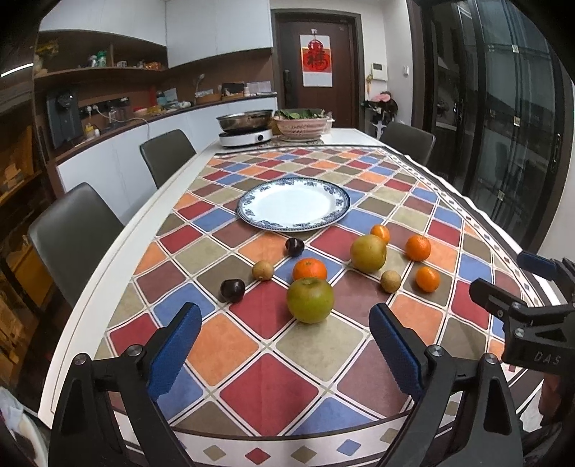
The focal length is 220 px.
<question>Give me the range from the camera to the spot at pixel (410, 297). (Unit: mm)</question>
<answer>Approximately 237 mm.</answer>
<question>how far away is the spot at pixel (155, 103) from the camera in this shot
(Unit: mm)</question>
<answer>Approximately 1723 mm.</answer>
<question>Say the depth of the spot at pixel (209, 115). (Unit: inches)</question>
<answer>Approximately 68.8 in.</answer>
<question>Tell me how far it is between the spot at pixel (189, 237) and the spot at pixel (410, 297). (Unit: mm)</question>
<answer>Approximately 362 mm.</answer>
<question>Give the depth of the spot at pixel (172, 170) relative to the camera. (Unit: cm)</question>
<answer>Approximately 88.4 cm.</answer>
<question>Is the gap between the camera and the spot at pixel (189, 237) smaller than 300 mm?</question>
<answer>No.</answer>
